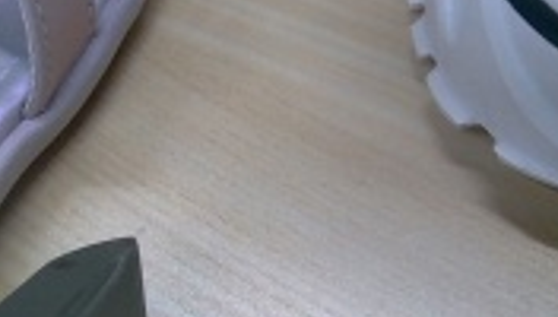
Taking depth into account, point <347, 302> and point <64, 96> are 5.9 cm apart.
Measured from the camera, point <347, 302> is 10.6 cm away.
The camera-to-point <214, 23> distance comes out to 14.2 cm.
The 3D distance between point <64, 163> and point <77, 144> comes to 0.4 cm.
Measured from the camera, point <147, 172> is 12.4 cm away.
